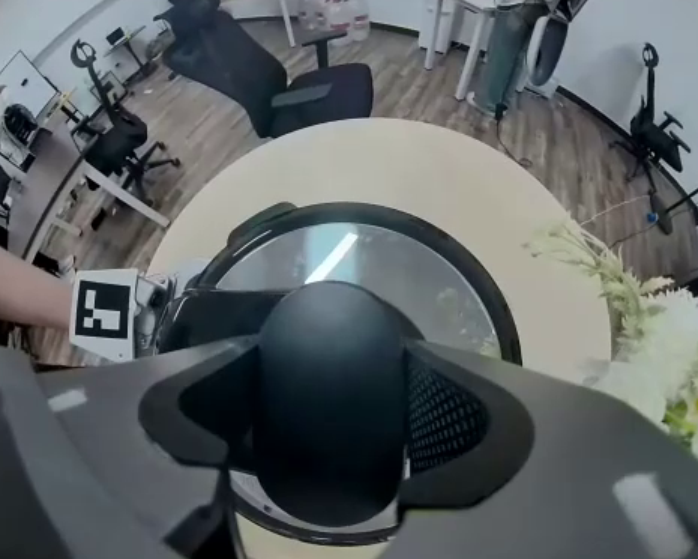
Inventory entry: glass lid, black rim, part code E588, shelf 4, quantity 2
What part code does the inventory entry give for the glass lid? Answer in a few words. Part code E588
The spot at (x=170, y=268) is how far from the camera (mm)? ~400 millimeters.
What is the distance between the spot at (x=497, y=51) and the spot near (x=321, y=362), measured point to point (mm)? ~1869 millimeters.
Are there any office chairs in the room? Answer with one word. Yes
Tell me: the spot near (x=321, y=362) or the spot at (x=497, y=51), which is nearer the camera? The spot near (x=321, y=362).
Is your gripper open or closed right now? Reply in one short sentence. I can't tell for certain, because the tips of my gripper aren't clearly visible.
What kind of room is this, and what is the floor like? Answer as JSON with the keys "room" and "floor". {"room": "office", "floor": "wood-look planks"}
